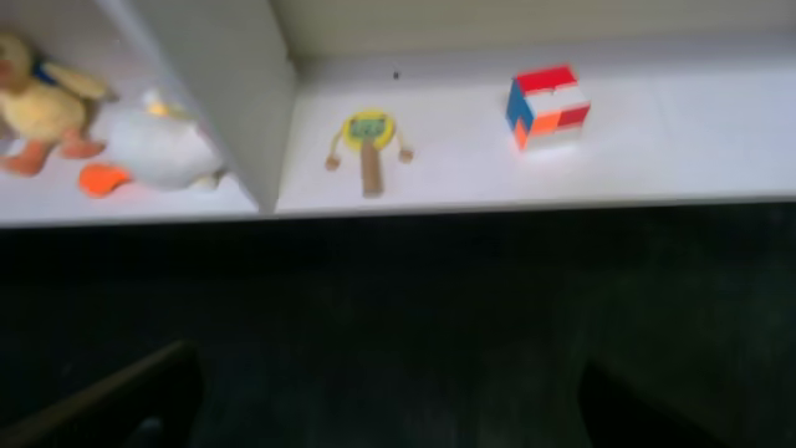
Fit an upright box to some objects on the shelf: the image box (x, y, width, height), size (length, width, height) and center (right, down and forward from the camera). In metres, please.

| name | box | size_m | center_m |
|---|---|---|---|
| colorful puzzle cube | [507, 66, 84, 83] | [0.055, 0.052, 0.051] | [0.130, -0.098, 0.367] |

